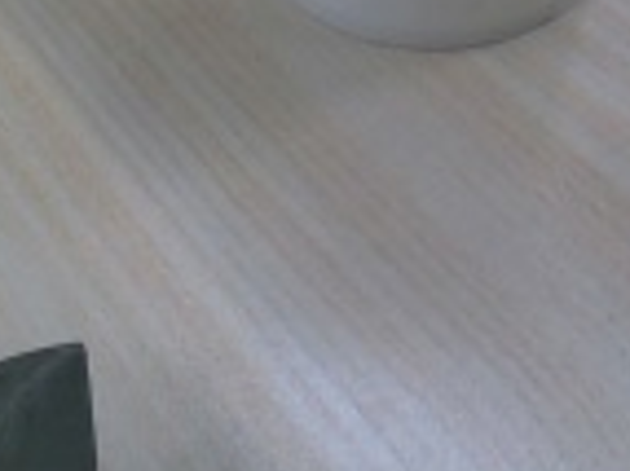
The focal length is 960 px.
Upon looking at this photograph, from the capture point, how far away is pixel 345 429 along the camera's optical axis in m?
0.113

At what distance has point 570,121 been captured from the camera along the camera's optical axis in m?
0.145

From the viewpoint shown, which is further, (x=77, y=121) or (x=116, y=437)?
(x=77, y=121)

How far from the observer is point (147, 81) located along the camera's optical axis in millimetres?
148

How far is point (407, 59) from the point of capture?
0.153 metres

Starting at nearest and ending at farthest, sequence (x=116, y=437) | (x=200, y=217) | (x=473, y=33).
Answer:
(x=116, y=437) → (x=200, y=217) → (x=473, y=33)

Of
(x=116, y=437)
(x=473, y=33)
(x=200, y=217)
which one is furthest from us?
(x=473, y=33)

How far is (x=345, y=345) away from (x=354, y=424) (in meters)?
0.011

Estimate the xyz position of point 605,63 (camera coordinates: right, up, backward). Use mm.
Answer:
(46, 27, -153)

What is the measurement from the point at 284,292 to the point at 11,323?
0.034 metres

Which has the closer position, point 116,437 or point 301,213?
point 116,437

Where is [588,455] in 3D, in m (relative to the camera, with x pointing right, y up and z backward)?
(0.033, -0.026, -0.111)

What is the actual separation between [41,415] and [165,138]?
0.067 meters

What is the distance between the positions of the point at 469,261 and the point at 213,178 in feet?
0.123

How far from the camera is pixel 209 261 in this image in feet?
0.418

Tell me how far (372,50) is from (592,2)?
3.9 cm

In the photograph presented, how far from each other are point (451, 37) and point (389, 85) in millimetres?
13

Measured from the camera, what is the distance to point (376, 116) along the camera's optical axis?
0.145m

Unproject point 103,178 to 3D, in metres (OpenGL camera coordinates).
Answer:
(-0.029, 0.008, -0.136)

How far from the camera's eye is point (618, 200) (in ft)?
0.444

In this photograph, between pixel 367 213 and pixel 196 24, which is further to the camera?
pixel 196 24

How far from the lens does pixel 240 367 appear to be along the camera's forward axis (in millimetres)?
118

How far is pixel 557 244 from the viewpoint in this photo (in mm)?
130
